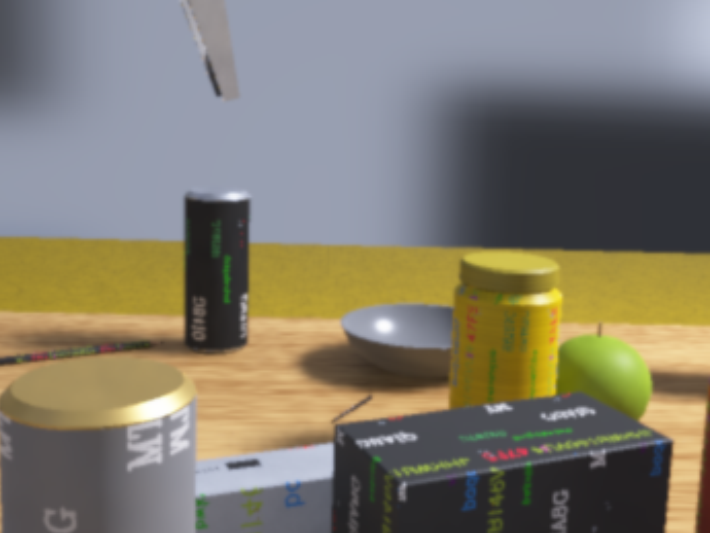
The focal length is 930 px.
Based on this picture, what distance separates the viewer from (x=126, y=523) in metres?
0.309

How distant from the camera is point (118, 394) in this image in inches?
12.52

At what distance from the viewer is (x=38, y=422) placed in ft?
0.987

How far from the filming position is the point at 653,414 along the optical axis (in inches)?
26.17

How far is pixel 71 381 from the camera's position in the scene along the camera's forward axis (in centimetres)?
32.9

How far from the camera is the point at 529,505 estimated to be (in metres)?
0.377

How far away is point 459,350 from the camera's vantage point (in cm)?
56.9

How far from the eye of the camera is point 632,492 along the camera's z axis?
15.69 inches

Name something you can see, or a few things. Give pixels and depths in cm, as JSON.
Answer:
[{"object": "pencil", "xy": [75, 352], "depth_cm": 75.7}, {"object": "box", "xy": [494, 525], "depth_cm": 37.2}]
